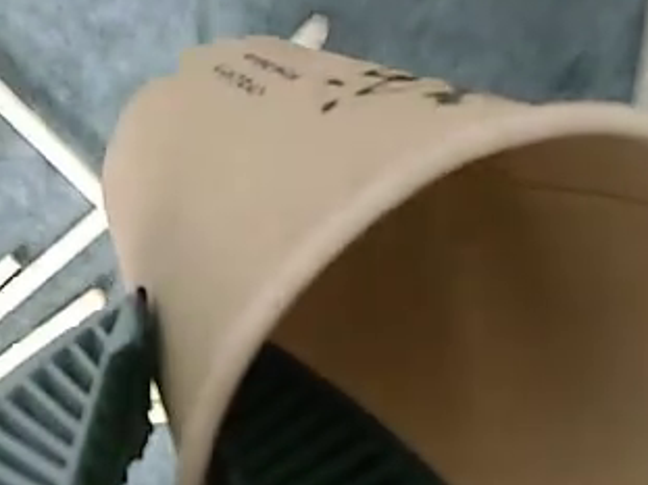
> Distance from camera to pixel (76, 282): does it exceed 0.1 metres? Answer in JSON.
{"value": true}
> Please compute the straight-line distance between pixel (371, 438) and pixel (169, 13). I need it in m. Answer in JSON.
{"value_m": 0.150}
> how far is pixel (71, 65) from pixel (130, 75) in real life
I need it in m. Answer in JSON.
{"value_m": 0.014}
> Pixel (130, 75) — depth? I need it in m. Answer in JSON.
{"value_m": 0.228}
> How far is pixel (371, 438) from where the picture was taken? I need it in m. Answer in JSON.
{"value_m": 0.105}
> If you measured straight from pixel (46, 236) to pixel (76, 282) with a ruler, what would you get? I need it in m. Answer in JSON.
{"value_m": 0.014}
